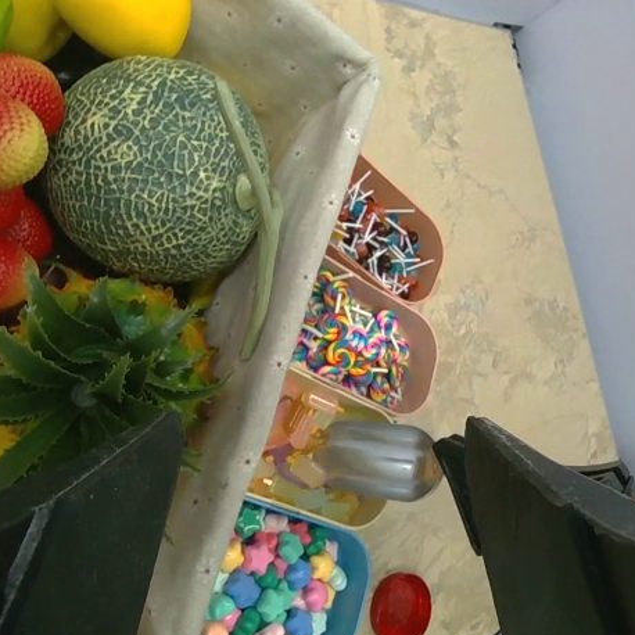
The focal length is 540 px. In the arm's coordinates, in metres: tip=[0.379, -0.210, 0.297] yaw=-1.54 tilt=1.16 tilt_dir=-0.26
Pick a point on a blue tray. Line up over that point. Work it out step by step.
Blue tray: at (344, 617)
Spot straight below the gripper: (115, 446)
Gap right in the picture: about 0.185 m
Gap up in the picture: about -0.132 m
Picture right, in the arm's axes = (cos(yaw), sin(yaw)) = (cos(-1.54), sin(-1.54)) = (0.031, -1.000)
Picture up, in the arm's axes = (-sin(yaw), cos(yaw)) = (1.000, 0.031)
Move = gap right * picture right + gap up * picture up = 0.185 * (0.031, -1.000) + (-0.132) * (1.000, 0.031) = (-0.126, -0.189) m
Target = tip + move = (0.379, -0.210) + (-0.126, -0.189) = (0.253, -0.399) m
Distance to move = sqrt((-0.126)^2 + (-0.189)^2) = 0.227 m
Already lined up (within 0.02 m)? 0.227 >= 0.02, so no
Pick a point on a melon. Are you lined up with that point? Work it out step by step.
Melon: at (153, 193)
Spot straight below the gripper: (115, 446)
Gap right in the picture: about -0.025 m (measured in the arm's xy plane; from this camera angle, the point appears right of the landing spot)
Gap up in the picture: about 0.113 m
Picture right, in the arm's axes = (cos(yaw), sin(yaw)) = (cos(-1.54), sin(-1.54)) = (0.031, -1.000)
Picture up, in the arm's axes = (-sin(yaw), cos(yaw)) = (1.000, 0.031)
Move = gap right * picture right + gap up * picture up = -0.025 * (0.031, -1.000) + 0.113 * (1.000, 0.031) = (0.112, 0.029) m
Target = tip + move = (0.379, -0.210) + (0.112, 0.029) = (0.491, -0.181) m
Distance to move = sqrt(0.112^2 + 0.029^2) = 0.116 m
Lined up (within 0.02 m)? 0.116 >= 0.02, so no
